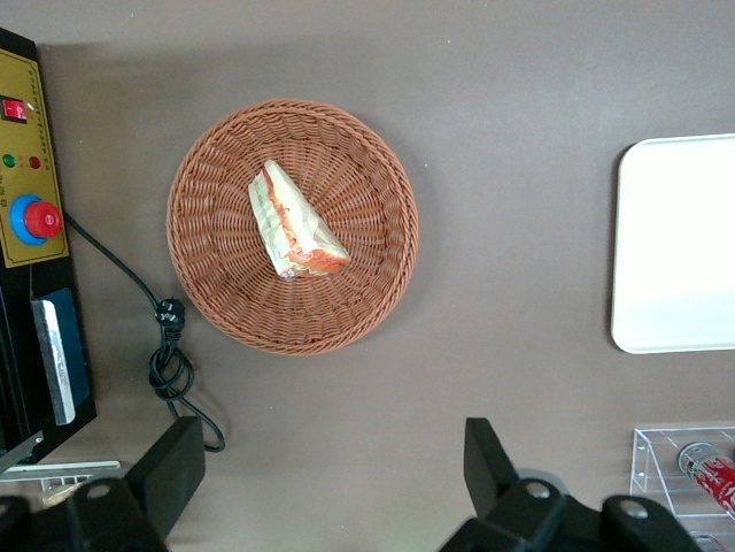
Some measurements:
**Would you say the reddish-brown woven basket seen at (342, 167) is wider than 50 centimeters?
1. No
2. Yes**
1

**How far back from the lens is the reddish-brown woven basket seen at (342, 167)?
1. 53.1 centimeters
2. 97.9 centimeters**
1

